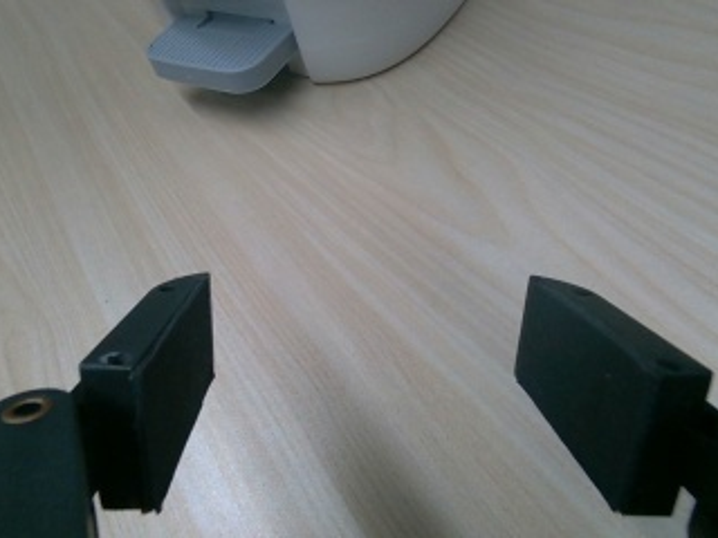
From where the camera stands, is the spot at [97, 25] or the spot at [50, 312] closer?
The spot at [50, 312]

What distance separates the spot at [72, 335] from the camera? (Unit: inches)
6.8 inches

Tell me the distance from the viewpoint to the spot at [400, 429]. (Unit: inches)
5.5 inches

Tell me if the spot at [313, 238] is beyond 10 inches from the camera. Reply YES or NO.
NO

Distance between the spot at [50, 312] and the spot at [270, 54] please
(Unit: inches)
5.3 inches

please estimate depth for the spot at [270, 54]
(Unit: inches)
7.8 inches

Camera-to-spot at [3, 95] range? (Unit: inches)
10.7 inches

